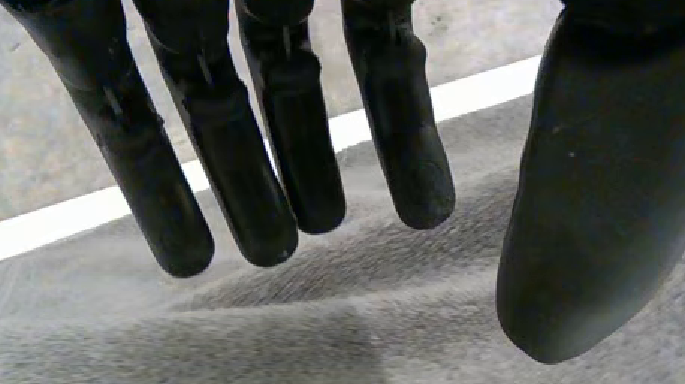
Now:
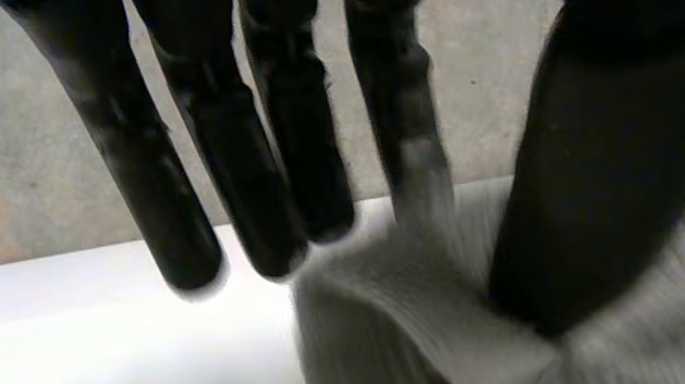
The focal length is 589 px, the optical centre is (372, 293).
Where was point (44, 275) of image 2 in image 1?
out of view
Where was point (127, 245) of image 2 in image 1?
out of view
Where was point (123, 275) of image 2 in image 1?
out of view
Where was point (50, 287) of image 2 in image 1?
out of view
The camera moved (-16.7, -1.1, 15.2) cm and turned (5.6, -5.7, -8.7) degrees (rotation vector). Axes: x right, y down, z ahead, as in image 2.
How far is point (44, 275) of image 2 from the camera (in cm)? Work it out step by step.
In image 1: out of view, so can't triangulate
Depth ≈ 41.2 cm
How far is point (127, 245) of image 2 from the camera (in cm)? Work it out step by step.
In image 1: out of view, so can't triangulate
Depth ≈ 46.6 cm
